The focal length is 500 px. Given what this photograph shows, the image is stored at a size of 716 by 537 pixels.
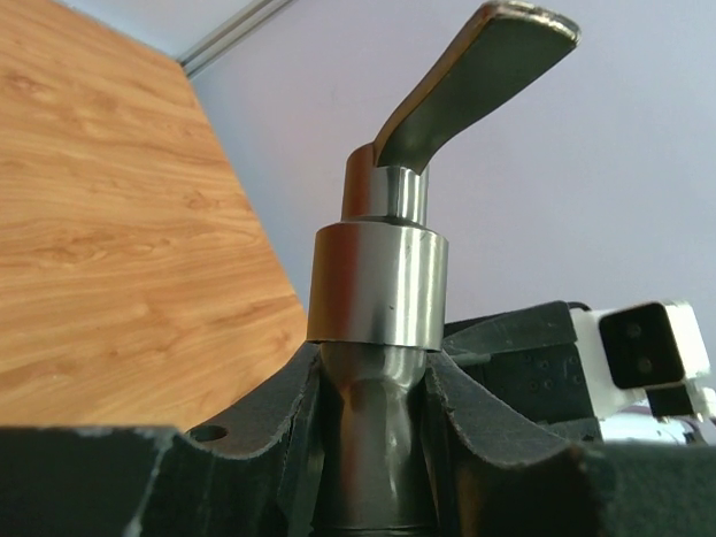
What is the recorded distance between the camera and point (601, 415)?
0.245 m

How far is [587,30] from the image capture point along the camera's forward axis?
2.413 feet

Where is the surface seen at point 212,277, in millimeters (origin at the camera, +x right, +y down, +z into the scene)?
(-186, 12, 641)

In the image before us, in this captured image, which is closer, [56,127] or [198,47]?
[56,127]

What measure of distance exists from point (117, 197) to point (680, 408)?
0.550 metres

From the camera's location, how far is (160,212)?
2.003ft

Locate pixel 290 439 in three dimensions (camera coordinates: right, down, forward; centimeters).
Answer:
(-1.0, 2.4, 7.1)

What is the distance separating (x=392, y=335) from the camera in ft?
0.337

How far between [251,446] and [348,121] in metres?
0.831

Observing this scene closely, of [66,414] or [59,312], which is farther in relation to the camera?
[59,312]

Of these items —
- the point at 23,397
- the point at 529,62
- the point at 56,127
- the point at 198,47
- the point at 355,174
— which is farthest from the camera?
the point at 198,47

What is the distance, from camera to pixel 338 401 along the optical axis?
3.99 inches

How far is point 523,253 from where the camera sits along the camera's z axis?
787mm

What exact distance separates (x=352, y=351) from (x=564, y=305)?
180 mm

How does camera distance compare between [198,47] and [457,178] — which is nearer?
[457,178]

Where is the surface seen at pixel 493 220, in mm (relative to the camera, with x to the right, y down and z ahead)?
(219, -78, 795)

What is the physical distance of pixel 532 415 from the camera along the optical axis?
0.246 m

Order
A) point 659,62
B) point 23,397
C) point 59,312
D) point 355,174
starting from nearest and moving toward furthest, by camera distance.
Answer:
point 355,174, point 23,397, point 59,312, point 659,62

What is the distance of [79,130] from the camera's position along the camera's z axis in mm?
553

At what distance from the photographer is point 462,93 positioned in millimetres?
97

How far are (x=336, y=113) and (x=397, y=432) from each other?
81.7 centimetres

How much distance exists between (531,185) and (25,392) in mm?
695

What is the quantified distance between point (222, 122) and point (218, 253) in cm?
34.3
